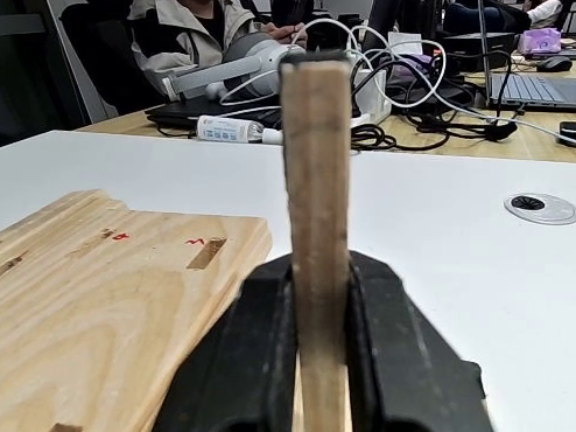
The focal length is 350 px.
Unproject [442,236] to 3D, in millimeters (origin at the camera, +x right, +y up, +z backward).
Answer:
(124, -16, -273)

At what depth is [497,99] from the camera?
0.640 metres

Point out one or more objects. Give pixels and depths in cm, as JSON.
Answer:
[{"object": "wooden strip", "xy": [315, 148], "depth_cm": 7.0}]

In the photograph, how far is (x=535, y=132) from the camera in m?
0.510

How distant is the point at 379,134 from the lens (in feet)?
1.581

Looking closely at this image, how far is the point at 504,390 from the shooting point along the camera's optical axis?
15.5 cm

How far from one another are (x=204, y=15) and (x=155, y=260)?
3.712ft

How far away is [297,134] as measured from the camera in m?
0.069

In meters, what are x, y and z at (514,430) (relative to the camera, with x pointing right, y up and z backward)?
(0.097, -0.092, -0.138)

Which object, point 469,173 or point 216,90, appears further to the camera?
point 216,90

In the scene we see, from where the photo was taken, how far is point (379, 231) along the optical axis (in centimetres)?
28.8

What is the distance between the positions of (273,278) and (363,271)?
0.070ft

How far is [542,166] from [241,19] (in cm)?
108.6

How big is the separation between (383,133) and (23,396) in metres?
0.444

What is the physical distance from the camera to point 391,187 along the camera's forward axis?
359 millimetres

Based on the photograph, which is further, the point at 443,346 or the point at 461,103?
the point at 461,103

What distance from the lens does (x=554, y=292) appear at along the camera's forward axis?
0.206 m
